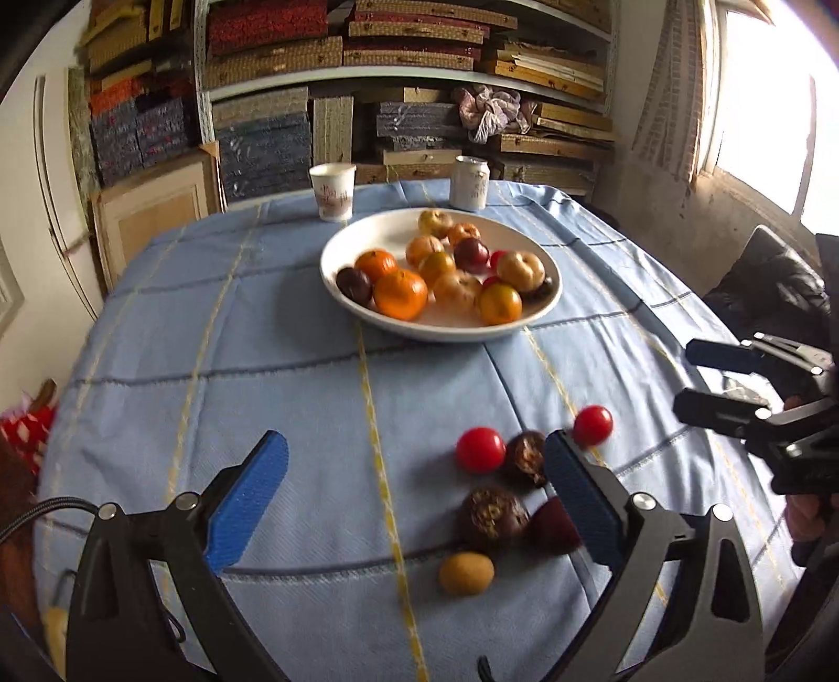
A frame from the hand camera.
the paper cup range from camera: 42.0 cm
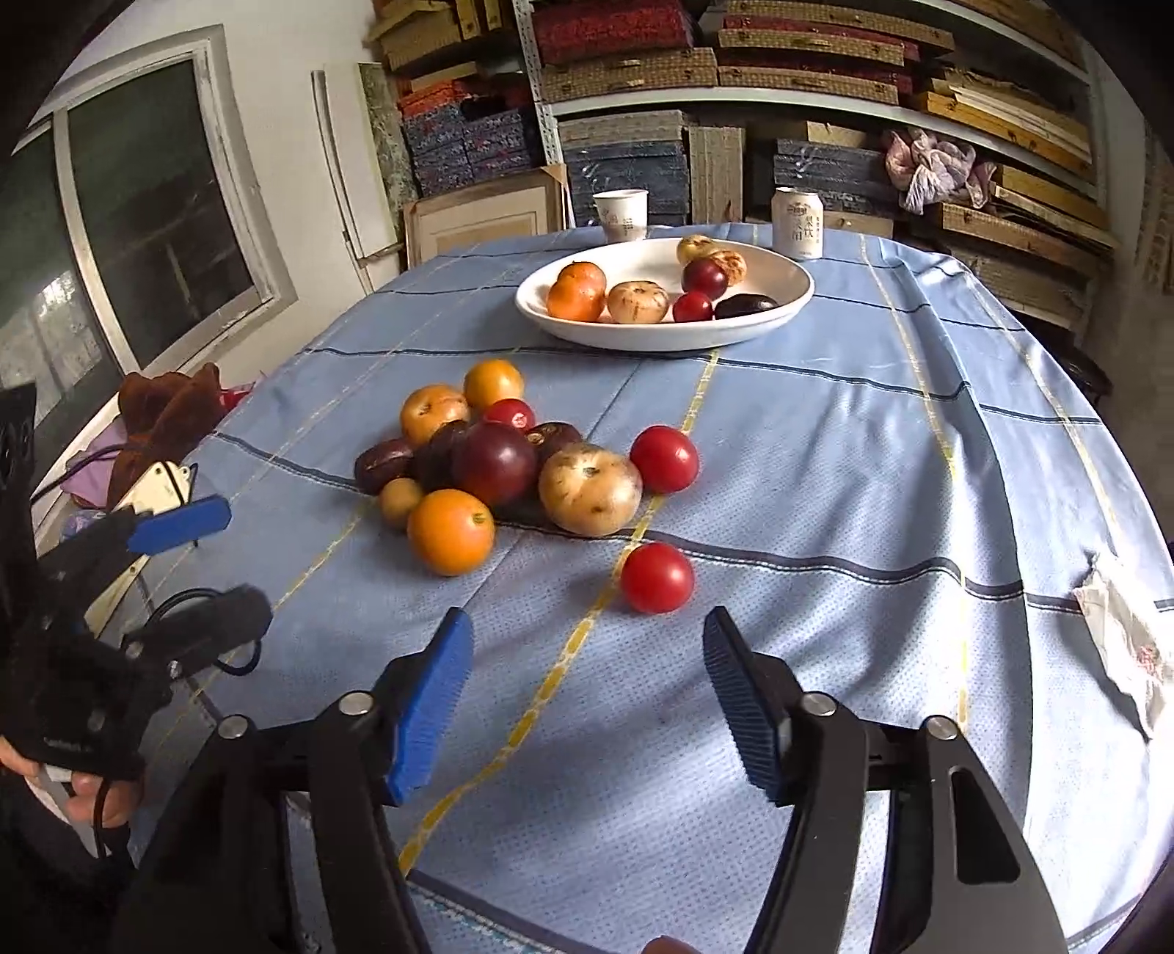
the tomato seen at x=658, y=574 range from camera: 15.8 cm
